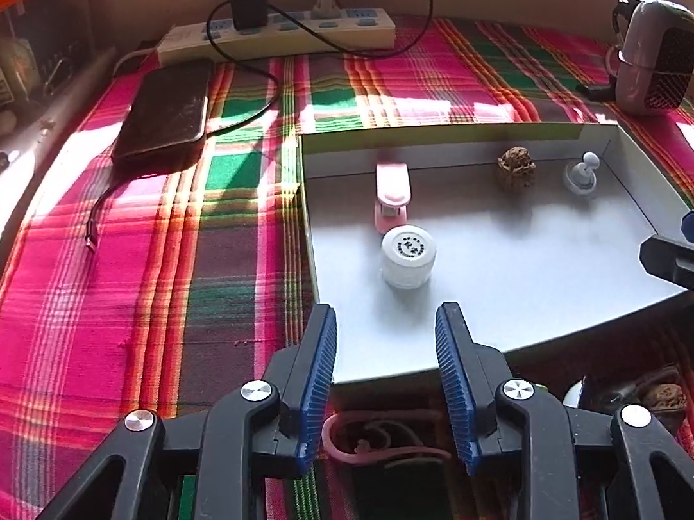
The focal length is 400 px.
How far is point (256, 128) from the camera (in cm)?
28.3
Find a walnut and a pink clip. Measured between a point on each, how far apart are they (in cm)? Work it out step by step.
Walnut: at (517, 170), depth ≈ 22.9 cm
Pink clip: at (392, 176), depth ≈ 21.8 cm
Gap across the image ≈ 7.6 cm
Depth gap = 22.9 − 21.8 = 1.1 cm
Straight-line distance = √(gap across the image² + depth gap²) = √(7.6² + 1.1²) = 7.7 cm
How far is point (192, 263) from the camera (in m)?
0.198
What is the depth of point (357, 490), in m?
0.129
